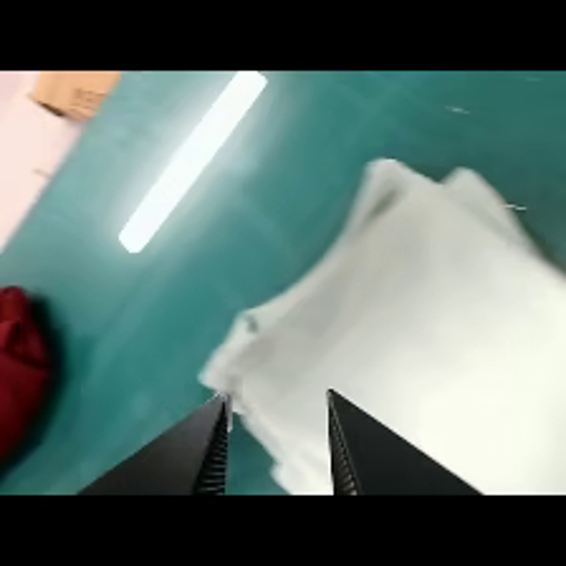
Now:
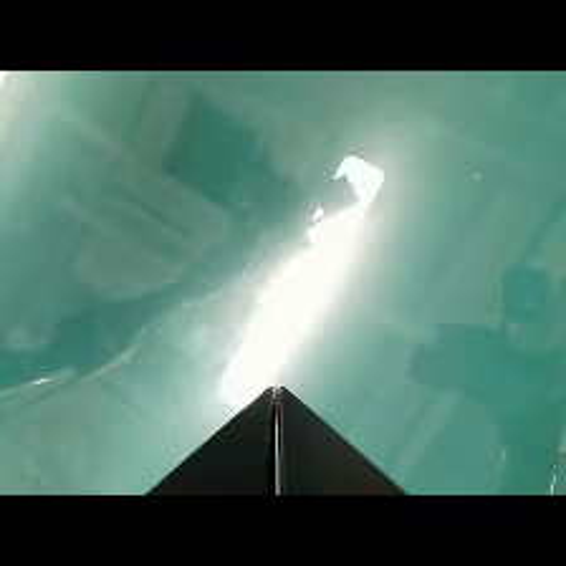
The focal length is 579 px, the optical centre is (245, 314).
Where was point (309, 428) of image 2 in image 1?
on the gripper
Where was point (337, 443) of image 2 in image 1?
on the gripper
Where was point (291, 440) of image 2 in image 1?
on the gripper
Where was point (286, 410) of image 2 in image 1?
on the gripper
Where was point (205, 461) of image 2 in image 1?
on the gripper
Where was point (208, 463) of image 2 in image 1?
on the gripper
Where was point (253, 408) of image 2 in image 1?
on the gripper
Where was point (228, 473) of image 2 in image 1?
on the gripper
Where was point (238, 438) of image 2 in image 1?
on the gripper
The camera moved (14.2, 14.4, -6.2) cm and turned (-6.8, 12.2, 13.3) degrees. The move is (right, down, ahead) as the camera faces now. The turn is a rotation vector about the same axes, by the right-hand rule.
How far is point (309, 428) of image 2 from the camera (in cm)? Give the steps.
Same point in image 1: it moves with the camera, so can't triangulate
Depth ≈ 13.5 cm
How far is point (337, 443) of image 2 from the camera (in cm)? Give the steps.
Same point in image 1: it moves with the camera, so can't triangulate
Depth ≈ 12.6 cm
